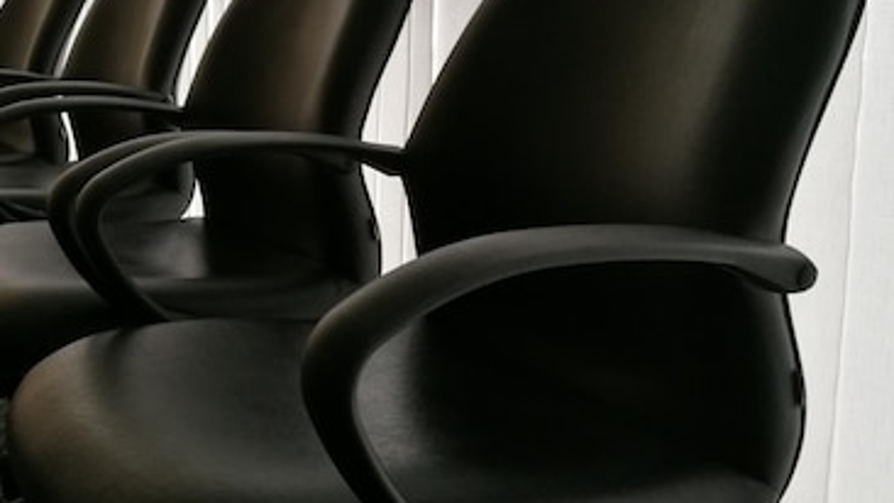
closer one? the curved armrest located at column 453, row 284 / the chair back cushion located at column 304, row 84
Looking at the curved armrest located at column 453, row 284 and the chair back cushion located at column 304, row 84, the camera sits closer to the curved armrest.

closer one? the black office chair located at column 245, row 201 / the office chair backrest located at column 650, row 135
Looking at the black office chair located at column 245, row 201 and the office chair backrest located at column 650, row 135, the camera sits closer to the office chair backrest.

